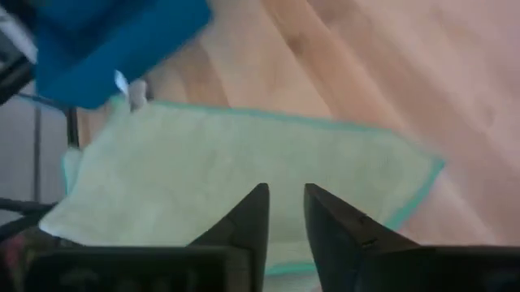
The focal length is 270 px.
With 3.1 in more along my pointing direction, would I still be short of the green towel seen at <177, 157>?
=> Yep.
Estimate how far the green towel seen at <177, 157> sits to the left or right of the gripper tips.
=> From here, 11 cm to the left.
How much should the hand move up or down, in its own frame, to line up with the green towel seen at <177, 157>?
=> Move the gripper 6 cm down.
